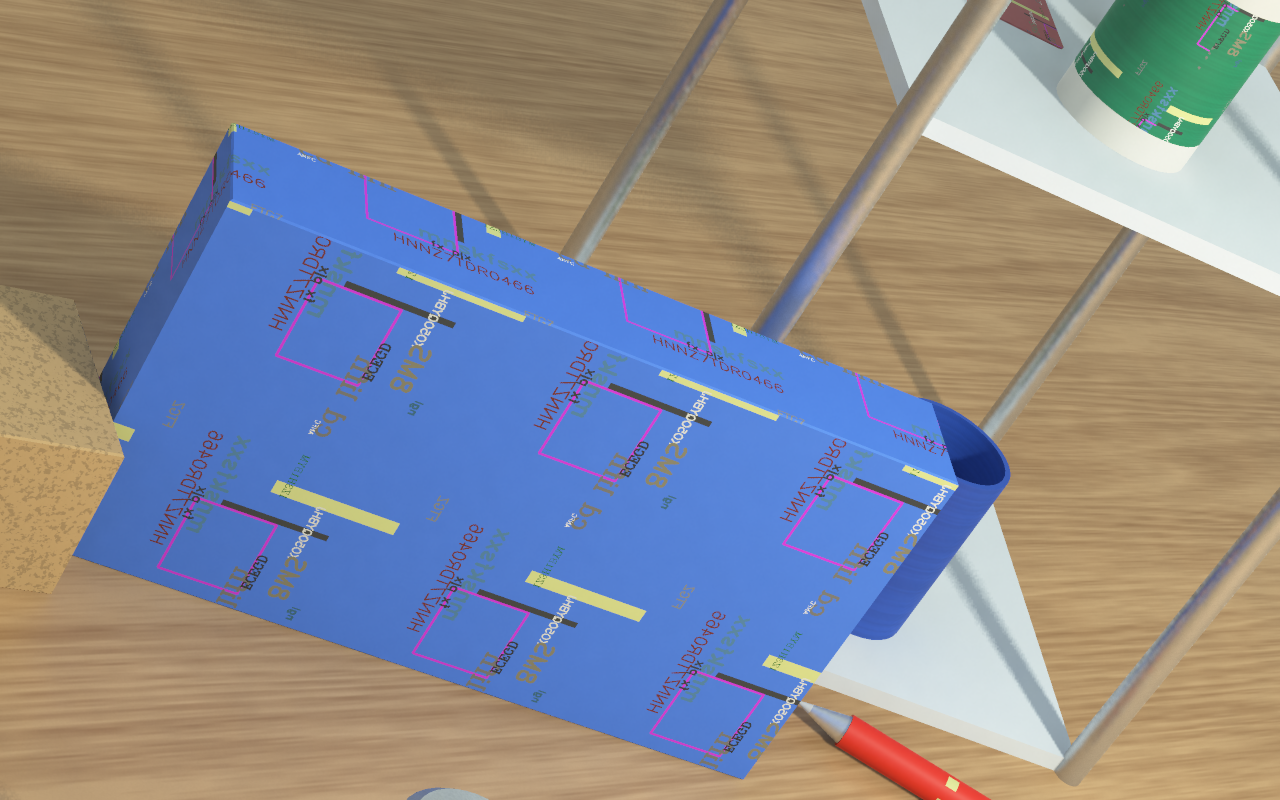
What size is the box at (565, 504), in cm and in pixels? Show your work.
Real size ≈ 33.6 cm
Opposite edges: (125, 327), (857, 622)
Size in pixels = √((857 - 125)² + (622 - 327)²) = 789 px
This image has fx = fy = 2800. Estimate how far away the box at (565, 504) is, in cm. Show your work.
Depth = focal length × real size / size in pixels = 2800 × 33.6 / 789 = 119.2 cm
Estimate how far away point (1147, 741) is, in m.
1.47
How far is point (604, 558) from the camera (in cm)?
117.5
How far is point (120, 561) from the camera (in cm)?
114.9
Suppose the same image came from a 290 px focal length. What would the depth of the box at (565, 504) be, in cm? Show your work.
Depth = focal length × real size / size in pixels = 290 × 33.6 / 789 = 12.3 cm
